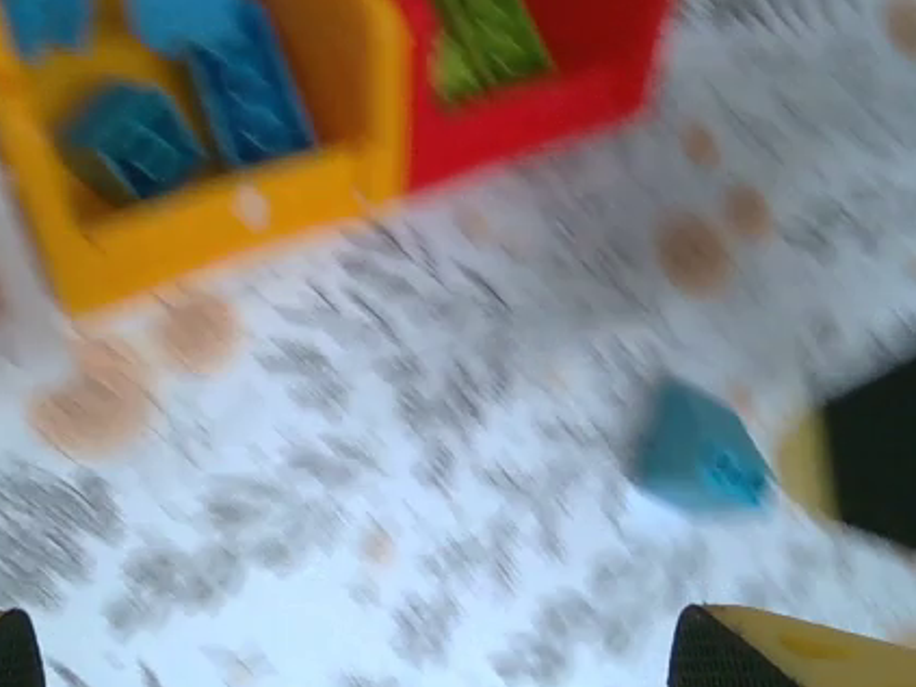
If a tool sits on the left side of the blue lego seen at (700,458) in the camera's view and pushes it sideways, will the blue lego seen at (700,458) move away from the gripper? -> yes
If the gripper moves right in the camera's view, relative to the blue lego seen at (700,458) is it heading toward it or away from it? -> toward it
